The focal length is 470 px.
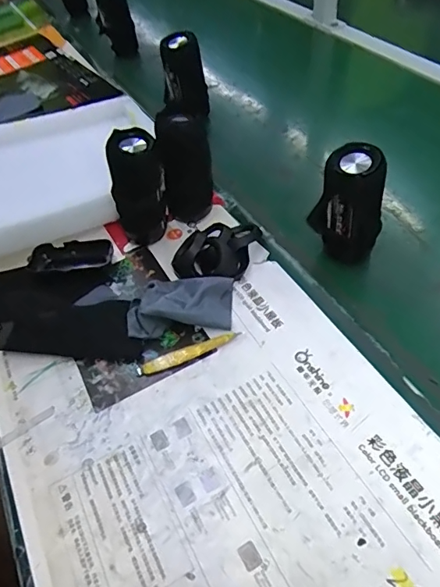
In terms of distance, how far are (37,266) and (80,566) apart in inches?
14.71

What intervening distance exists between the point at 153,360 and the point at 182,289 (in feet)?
0.301

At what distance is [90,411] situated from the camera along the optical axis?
49.0 centimetres

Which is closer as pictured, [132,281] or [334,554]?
[334,554]

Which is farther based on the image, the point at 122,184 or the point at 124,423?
the point at 122,184

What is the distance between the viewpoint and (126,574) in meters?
0.388

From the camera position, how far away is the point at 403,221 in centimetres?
65.3

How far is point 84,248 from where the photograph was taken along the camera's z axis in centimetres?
63.7

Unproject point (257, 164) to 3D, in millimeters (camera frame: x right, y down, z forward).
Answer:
(92, -321, 1162)

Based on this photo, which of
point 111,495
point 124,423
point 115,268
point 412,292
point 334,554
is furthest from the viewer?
point 115,268

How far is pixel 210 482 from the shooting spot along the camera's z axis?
430 millimetres

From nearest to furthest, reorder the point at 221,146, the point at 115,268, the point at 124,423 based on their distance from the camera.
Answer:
the point at 124,423 → the point at 115,268 → the point at 221,146

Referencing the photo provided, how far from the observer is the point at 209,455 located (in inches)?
17.57

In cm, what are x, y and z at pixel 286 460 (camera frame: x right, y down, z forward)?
(6.2, 15.6, 43.7)

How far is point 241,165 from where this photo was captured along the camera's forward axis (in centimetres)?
109.6

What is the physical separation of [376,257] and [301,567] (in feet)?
1.267

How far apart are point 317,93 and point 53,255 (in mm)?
976

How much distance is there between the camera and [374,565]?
37.4 centimetres

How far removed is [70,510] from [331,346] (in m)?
0.305

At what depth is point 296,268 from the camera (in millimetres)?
583

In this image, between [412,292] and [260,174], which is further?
[260,174]

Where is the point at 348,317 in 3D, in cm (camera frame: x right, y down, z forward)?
(14.6, 2.7, 53.2)

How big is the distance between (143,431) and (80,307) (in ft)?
0.636
